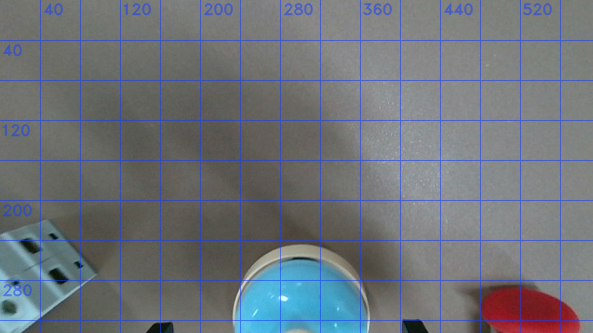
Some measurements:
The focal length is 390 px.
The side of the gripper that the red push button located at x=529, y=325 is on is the right.
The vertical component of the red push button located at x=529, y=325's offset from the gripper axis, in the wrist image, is 0.3 cm up.
